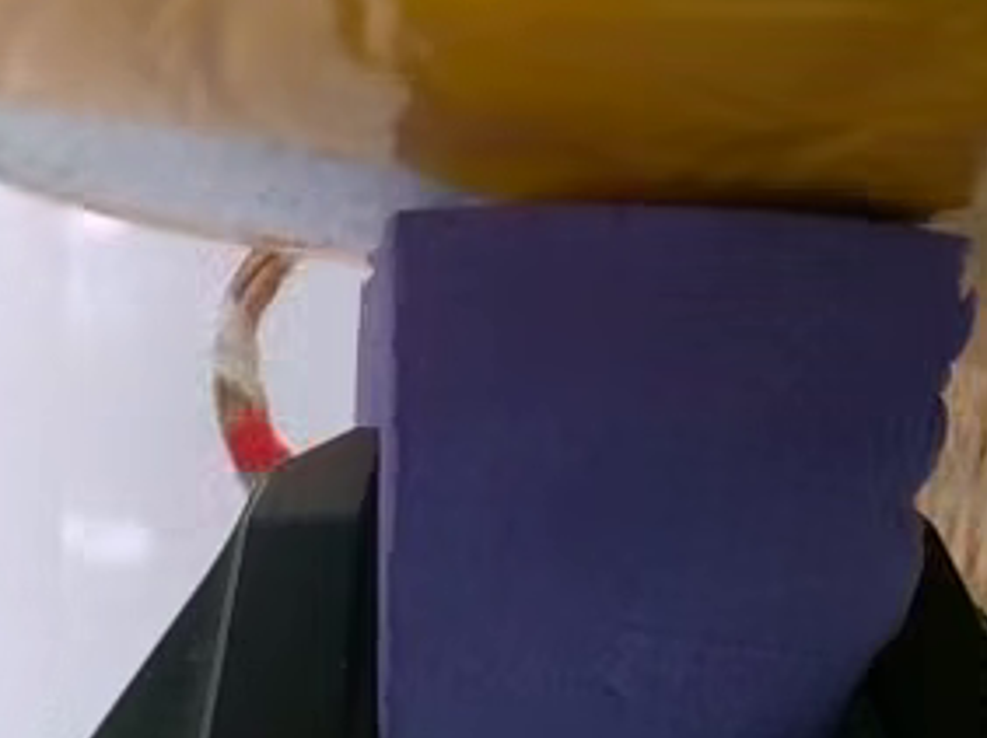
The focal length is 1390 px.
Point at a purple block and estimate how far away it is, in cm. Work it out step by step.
Pixel: (656, 421)
Edges: (383, 599), (908, 599)
Apparent size = 908 − 383 = 525 px
True size ≈ 2.6 cm
Distance = focal length × true size ÷ apparent size = 1390 × 2.6 ÷ 525 = 6.9 cm
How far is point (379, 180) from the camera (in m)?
0.071
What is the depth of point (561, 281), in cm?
6.4
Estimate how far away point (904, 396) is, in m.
0.065
